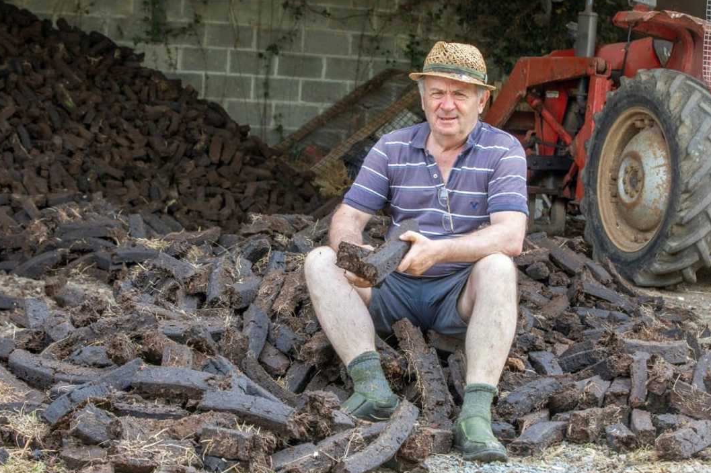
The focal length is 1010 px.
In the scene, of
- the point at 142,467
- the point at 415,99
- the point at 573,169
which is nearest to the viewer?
the point at 142,467

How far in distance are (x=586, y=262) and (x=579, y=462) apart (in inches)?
118

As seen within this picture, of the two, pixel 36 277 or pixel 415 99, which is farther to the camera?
pixel 415 99

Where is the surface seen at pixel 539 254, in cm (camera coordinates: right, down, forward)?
(125, 13, 685)

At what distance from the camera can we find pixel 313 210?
1105 centimetres

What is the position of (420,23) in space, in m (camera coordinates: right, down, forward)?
(0.89, -2.93, 13.85)

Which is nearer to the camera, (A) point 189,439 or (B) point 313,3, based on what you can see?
(A) point 189,439

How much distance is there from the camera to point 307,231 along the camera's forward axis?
7673 millimetres

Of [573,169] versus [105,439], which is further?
[573,169]

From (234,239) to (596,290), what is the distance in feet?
9.63

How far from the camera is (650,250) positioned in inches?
316

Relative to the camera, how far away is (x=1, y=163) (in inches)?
389

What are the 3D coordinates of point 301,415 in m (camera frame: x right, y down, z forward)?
(-0.22, 0.75, 4.21)

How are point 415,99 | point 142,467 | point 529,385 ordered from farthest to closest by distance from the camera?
1. point 415,99
2. point 529,385
3. point 142,467

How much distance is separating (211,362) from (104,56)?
27.0 ft

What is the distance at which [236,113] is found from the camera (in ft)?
43.9

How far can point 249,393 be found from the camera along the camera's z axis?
14.8ft

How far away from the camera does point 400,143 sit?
5208mm

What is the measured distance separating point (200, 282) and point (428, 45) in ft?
28.0

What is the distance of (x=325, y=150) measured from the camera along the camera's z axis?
13408mm

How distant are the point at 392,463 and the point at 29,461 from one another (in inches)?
58.4

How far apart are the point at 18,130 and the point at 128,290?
4.69m

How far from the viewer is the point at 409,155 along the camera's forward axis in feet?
17.0
